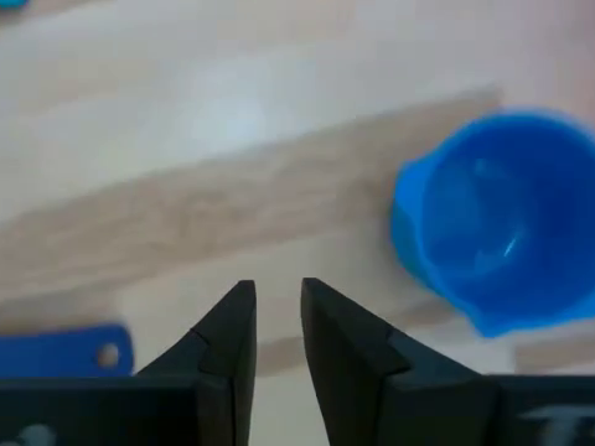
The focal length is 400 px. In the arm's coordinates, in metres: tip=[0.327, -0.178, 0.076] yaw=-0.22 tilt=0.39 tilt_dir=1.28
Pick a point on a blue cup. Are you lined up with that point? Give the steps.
Blue cup: pixel (505, 236)
Going straight down, the gripper lands at: (256, 274)
Error right in the image ≈ 0.112 m
Error up in the image ≈ 0.018 m
Image right, in the arm's axes = (cos(yaw), sin(yaw)) = (cos(-0.22), sin(-0.22)) = (0.976, -0.218)
Image up, in the arm's axes = (-sin(yaw), cos(yaw)) = (0.218, 0.976)
Move = error right * image right + error up * image up = 0.112 * (0.976, -0.218) + 0.018 * (0.218, 0.976) = (0.113, -0.007) m
Goal = tip + move = (0.327, -0.178) + (0.113, -0.007) = (0.440, -0.185) m
Distance to move = sqrt(0.113^2 + (-0.007)^2) = 0.113 m
Lined up (within 0.02 m)? 0.113 >= 0.02, so no
